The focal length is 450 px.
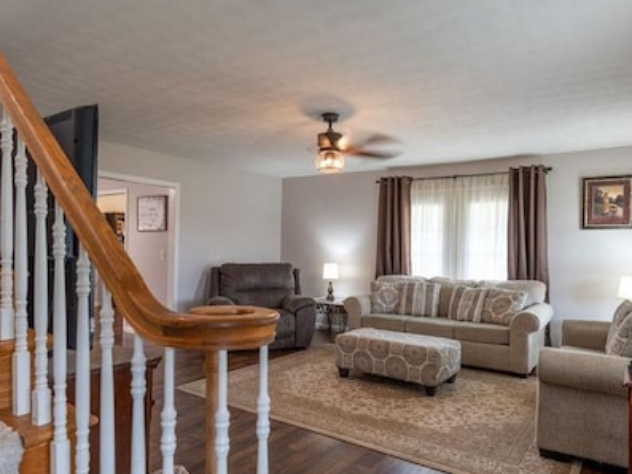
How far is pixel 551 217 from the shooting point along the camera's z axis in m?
5.28

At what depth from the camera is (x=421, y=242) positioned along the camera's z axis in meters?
6.13

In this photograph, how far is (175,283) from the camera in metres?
5.79

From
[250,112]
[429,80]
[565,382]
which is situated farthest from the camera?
[250,112]

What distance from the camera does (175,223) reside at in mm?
5856

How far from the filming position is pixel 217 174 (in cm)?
640

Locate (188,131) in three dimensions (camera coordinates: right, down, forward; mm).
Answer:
(-1254, -1044, 4582)

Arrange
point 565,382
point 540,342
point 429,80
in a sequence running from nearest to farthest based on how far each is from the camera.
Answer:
point 565,382, point 429,80, point 540,342

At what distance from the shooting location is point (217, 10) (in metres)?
2.26

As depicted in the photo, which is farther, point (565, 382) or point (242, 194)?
point (242, 194)

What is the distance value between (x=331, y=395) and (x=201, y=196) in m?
3.53

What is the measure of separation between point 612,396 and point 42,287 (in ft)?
8.94

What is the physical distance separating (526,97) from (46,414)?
11.5ft

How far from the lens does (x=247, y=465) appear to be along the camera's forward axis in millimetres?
2492

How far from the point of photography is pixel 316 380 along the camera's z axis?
406cm

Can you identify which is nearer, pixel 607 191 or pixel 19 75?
pixel 19 75

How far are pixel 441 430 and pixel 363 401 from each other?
0.71 metres

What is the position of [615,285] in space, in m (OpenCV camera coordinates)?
(3.31, 0.54, 4.87)

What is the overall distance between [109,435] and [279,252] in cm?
650

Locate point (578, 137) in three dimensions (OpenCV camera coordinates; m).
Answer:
(2.65, -1.00, 4.51)

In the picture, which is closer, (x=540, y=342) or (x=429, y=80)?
(x=429, y=80)

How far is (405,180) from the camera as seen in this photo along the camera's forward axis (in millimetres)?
6170

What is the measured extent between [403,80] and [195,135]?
8.21ft
